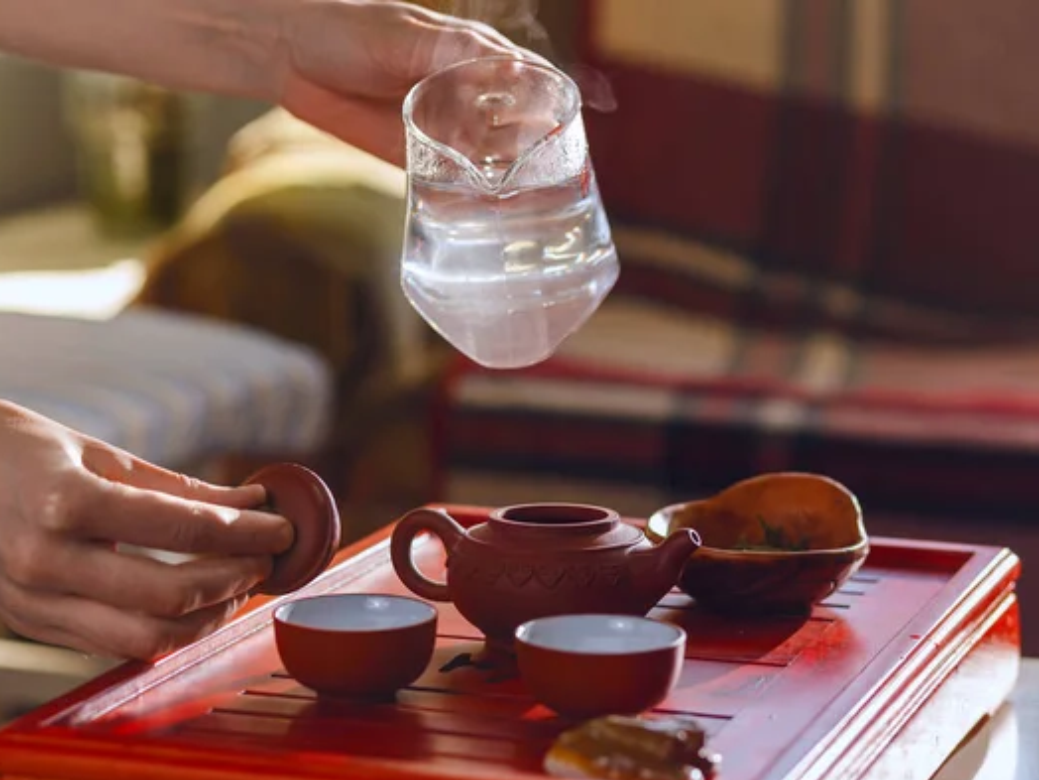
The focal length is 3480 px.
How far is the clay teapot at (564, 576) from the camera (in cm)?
140.3
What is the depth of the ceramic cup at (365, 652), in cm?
135.6
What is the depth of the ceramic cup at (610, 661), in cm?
131.4
